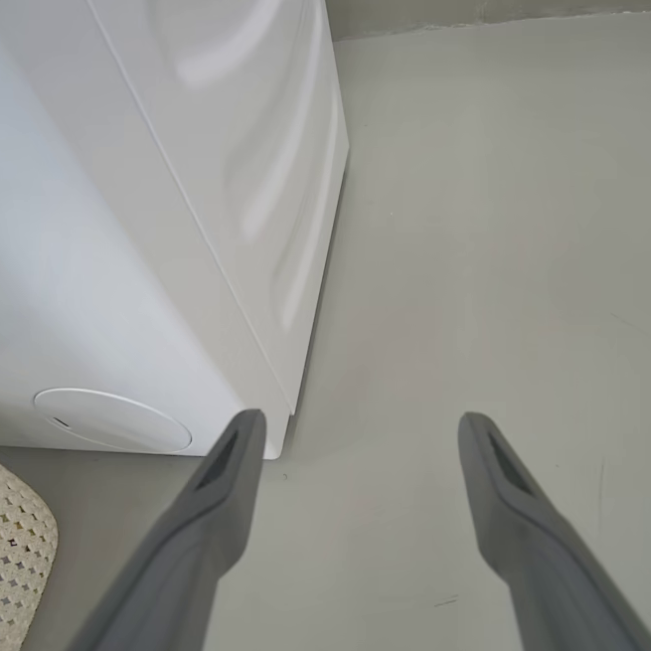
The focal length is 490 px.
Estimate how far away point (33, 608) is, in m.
0.335
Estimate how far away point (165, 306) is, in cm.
21.2
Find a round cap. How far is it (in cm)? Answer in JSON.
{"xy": [110, 421], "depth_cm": 32.8}
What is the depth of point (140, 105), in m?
0.186
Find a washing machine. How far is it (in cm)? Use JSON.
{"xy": [8, 187], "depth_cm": 16.1}
